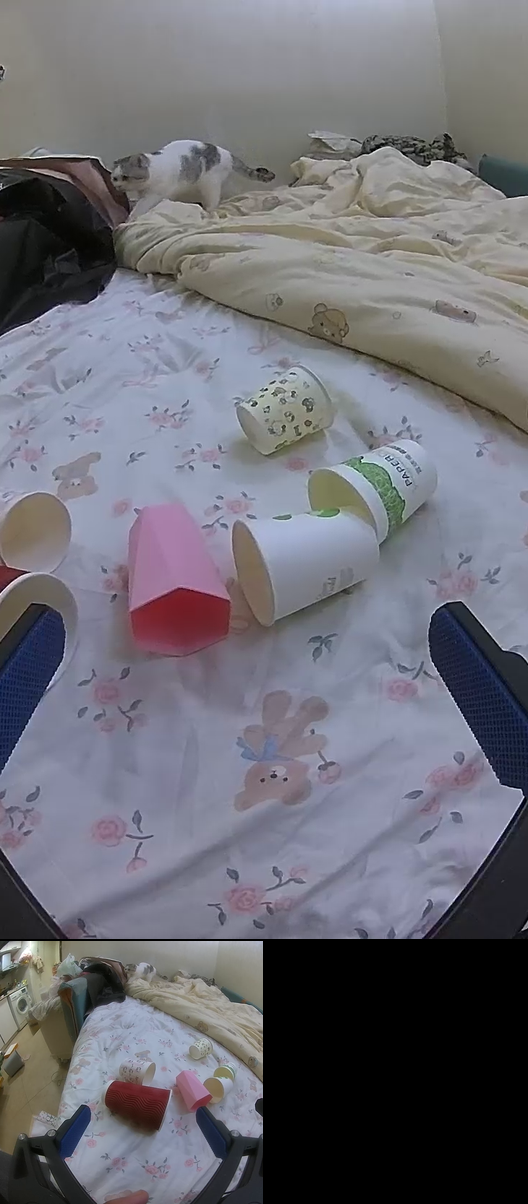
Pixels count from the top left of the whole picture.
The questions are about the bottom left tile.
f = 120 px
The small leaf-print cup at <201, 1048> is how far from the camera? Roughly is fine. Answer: 37 centimetres
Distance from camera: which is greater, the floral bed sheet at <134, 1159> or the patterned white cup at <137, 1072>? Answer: the patterned white cup
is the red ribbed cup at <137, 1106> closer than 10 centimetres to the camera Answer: no
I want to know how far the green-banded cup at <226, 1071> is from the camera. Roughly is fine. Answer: 29 centimetres
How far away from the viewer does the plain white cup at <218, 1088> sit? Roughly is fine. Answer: 25 centimetres
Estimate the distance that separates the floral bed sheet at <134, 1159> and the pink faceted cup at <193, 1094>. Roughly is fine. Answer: 19 centimetres
